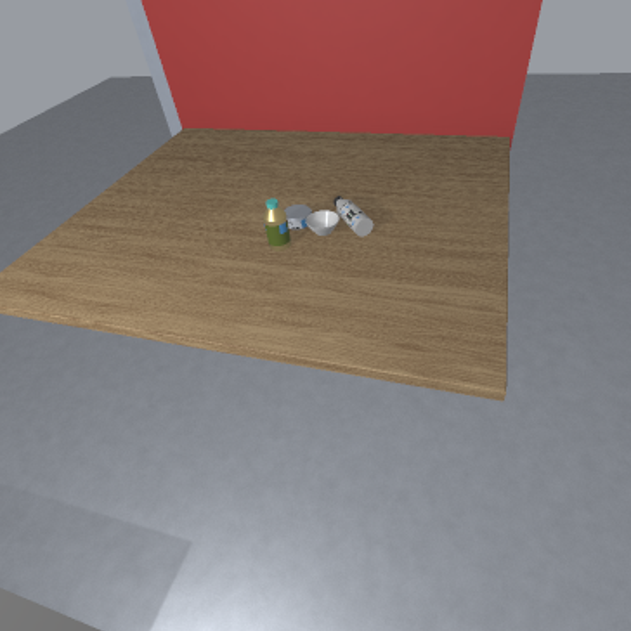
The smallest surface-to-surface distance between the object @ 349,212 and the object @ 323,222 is 1.7cm.
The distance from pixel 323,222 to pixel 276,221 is 16.9cm.
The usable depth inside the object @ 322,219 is 3.6cm.
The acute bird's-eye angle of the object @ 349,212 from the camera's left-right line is 67 deg.
